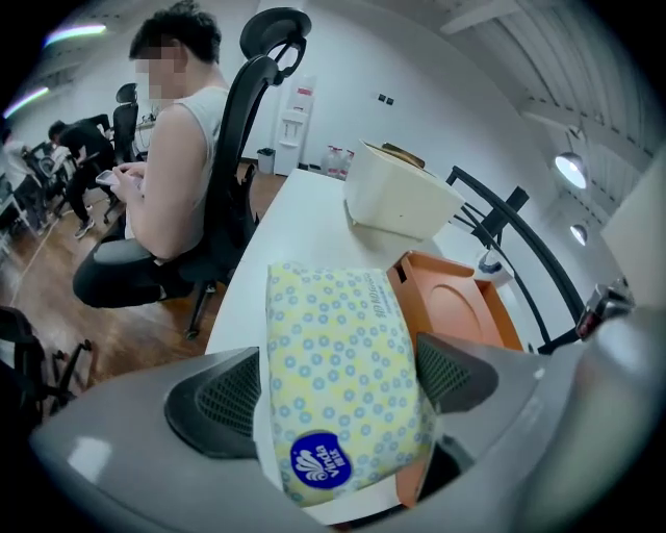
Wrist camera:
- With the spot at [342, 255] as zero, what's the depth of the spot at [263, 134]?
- 1.379 m
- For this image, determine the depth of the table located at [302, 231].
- 0.237 m
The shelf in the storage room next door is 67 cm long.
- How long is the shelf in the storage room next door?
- 67 cm
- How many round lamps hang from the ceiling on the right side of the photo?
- Two lamps
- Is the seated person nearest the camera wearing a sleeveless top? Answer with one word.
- Yes
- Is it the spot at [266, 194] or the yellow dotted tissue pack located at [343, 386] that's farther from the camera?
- the spot at [266, 194]
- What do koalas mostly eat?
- Koalas mostly eat eucalyptus leaves.
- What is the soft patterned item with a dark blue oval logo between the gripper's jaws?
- A pack of tissues
